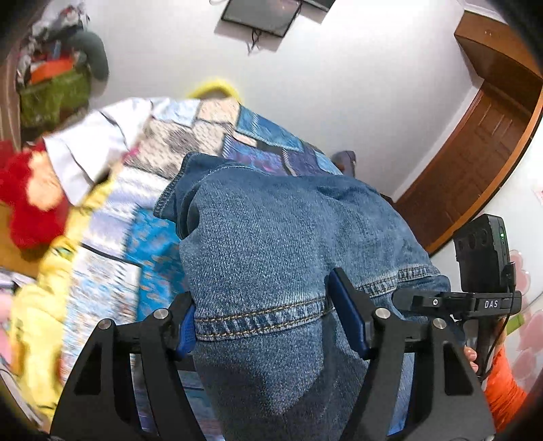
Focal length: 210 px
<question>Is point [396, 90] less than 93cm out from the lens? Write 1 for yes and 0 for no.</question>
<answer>0</answer>
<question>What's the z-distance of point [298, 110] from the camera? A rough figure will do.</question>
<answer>Around 139cm.</answer>
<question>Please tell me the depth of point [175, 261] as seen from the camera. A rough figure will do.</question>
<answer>Around 34cm.</answer>
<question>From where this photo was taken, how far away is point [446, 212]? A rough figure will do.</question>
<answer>Around 151cm.</answer>
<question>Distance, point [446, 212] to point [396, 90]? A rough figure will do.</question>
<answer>Around 124cm.</answer>
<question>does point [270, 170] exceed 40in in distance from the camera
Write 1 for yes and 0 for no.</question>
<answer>0</answer>
